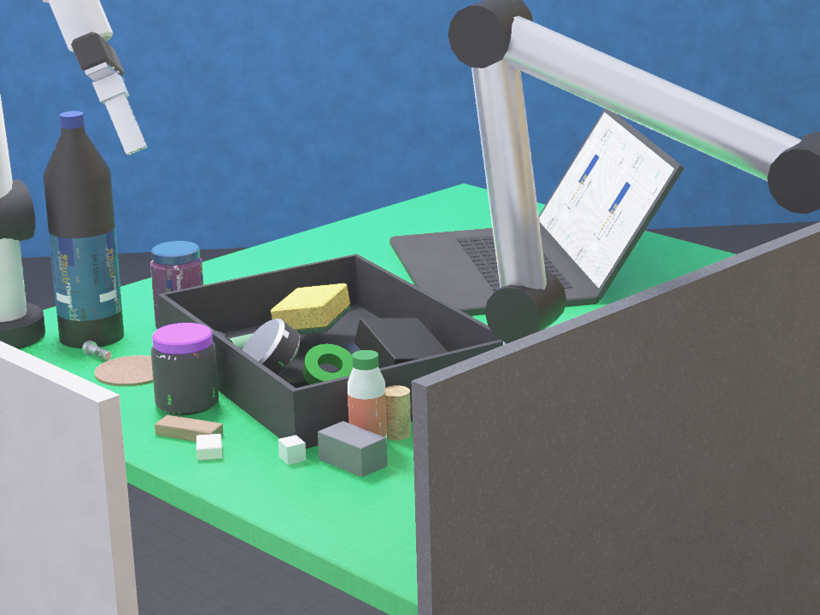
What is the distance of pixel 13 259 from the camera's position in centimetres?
244.5

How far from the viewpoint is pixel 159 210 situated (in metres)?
5.634

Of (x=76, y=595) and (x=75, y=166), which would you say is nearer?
(x=76, y=595)

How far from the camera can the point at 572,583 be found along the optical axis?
1903 millimetres

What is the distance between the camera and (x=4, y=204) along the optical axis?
241.1cm

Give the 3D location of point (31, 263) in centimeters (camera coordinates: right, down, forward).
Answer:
(-115.6, -13.4, 560.1)

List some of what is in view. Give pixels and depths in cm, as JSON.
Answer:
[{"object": "bottle", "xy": [367, 394], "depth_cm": 209.3}, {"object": "laptop", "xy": [570, 222], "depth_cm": 276.1}]

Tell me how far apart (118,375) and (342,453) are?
1.374 feet

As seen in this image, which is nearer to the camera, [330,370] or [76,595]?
[76,595]

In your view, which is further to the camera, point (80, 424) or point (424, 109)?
point (424, 109)

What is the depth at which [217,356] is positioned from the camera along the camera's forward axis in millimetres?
2286

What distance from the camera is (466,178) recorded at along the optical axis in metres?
5.665

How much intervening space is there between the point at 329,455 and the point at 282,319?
327 millimetres

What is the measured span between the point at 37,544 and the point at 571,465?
1.866 feet

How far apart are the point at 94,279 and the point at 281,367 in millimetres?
320

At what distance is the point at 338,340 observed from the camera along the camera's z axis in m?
2.453

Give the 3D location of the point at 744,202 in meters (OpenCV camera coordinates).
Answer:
(1.048, -0.328, 5.754)

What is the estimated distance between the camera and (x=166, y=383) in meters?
2.221
